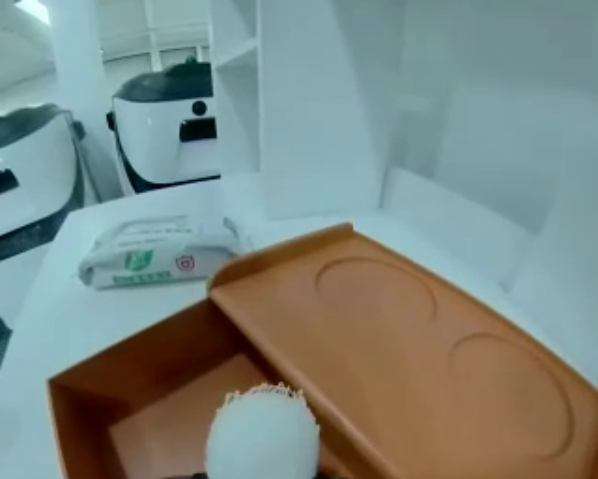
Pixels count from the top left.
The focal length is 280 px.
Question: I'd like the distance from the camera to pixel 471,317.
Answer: 16.8 cm

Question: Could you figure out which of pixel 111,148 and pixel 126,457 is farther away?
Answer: pixel 111,148

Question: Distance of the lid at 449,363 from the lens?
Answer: 13.5 cm

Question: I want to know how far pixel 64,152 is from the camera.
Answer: 90.2 cm

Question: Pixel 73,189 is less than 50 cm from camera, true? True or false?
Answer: false

